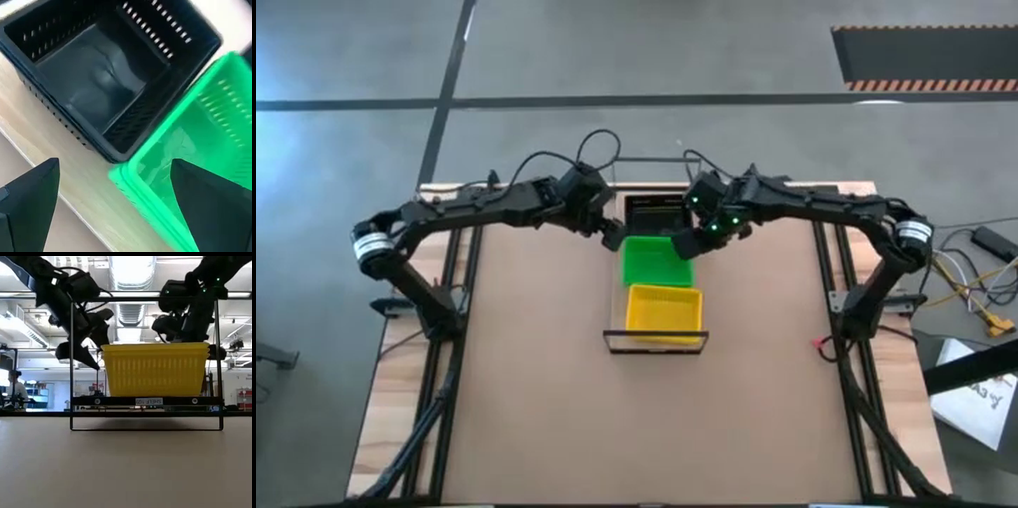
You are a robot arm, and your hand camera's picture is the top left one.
* **fingertip advance needed to reach the light-wood plank at (45, 140) (cm):** 8
* **lateral correction for the light-wood plank at (45, 140):** left
